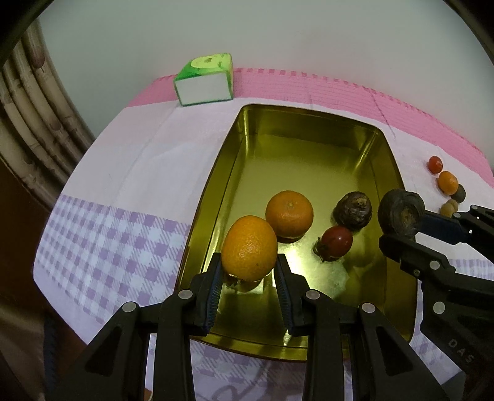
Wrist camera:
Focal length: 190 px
(1) Give me the signed offset of the mandarin from the camera along each of the axes x right, y down, z forward, in millimeters.
Solution: (33, 4, 149)
